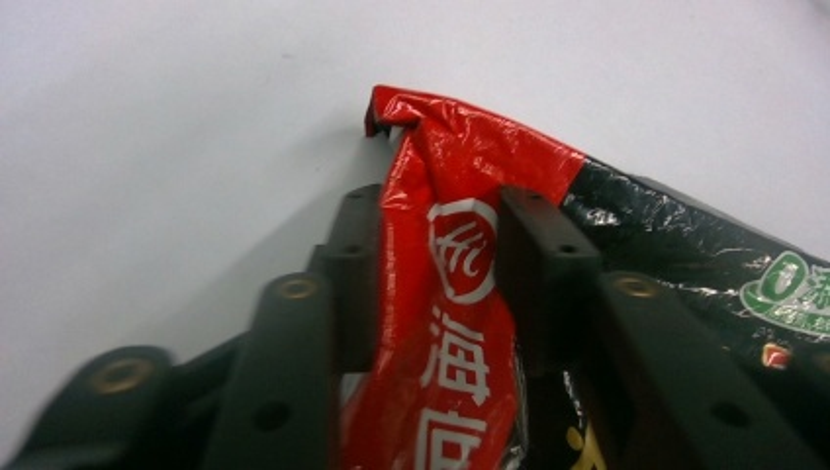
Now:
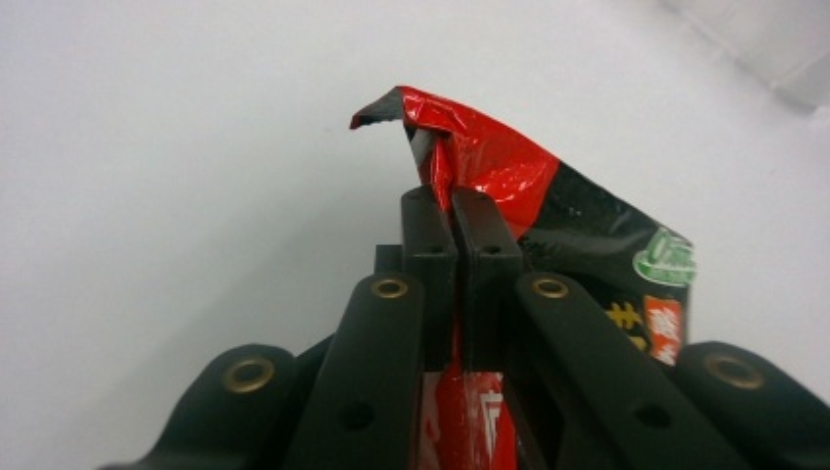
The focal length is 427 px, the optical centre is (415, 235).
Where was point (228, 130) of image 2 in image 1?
[106, 46]
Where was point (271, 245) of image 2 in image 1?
[189, 252]
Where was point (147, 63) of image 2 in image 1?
out of view
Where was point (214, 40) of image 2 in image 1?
out of view
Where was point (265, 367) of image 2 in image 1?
on the gripper
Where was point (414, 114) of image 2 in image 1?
moved
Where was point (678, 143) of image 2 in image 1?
[754, 105]
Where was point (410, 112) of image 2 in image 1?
moved
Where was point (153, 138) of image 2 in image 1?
out of view
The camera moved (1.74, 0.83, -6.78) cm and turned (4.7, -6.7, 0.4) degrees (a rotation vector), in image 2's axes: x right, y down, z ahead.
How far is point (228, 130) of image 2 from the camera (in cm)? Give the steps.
Same point in image 1: (106, 46)
Lens distortion: small
With the camera's turn undone = (106, 46) rotated by (-4.7, 6.7, -0.4) degrees = (183, 100)
Shift in x = 183 − 228 = -45 px
Pixels from centre = 183 − 415 = -232 px
Depth = (focal length × move right − pixels from centre × move ahead) / shift = (427 × 1.74 − (-232) × (-6.78)) / (-45) = (742.98 − 1572.96) / (-45) = -829.98 / (-45) = 18.4 cm
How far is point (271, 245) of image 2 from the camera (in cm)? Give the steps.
Same point in image 1: (189, 252)
Lens distortion: small
With the camera's turn undone = (189, 252) rotated by (-4.7, 6.7, -0.4) degrees = (248, 287)
Shift in y = 287 − 245 = 42 px
Pixels from centre = 287 − 235 = 52 px
Depth = (focal length × move down − pixels from centre × move ahead) / shift = (427 × 0.83 − 52 × (-6.78)) / 42 = (354.41 − (-352.56)) / 42 = 706.97 / 42 = 16.8 cm
